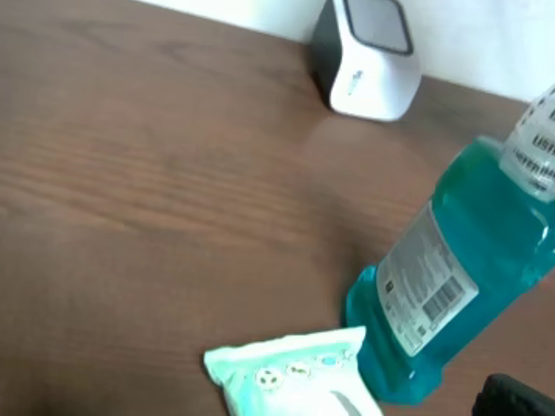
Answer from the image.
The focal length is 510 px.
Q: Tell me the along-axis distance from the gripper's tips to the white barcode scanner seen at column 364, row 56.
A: Approx. 40.7 centimetres
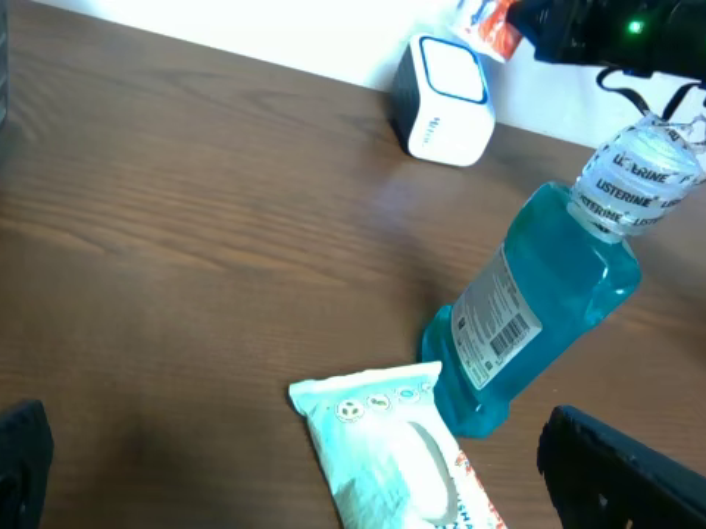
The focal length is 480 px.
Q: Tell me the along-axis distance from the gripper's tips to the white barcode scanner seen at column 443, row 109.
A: Approx. 40.5 centimetres
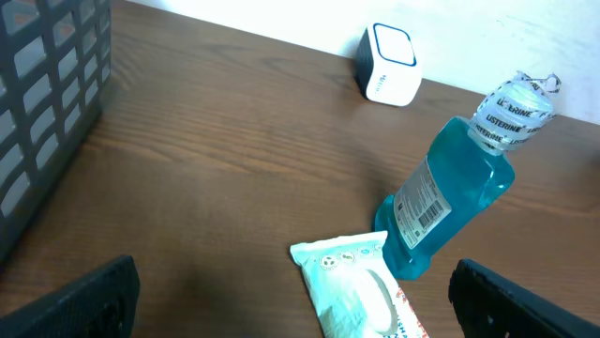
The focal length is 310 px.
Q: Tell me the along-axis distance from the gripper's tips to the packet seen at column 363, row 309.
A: Approx. 7.1 centimetres
